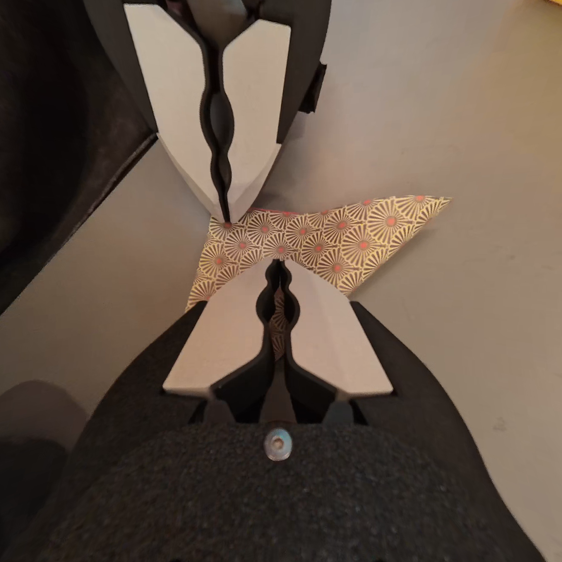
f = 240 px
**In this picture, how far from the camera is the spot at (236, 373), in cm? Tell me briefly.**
Looks like 7 centimetres.

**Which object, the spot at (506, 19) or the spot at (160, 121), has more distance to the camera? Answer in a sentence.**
It would be the spot at (506, 19).

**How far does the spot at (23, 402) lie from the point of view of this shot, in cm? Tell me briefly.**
14 centimetres from the camera.

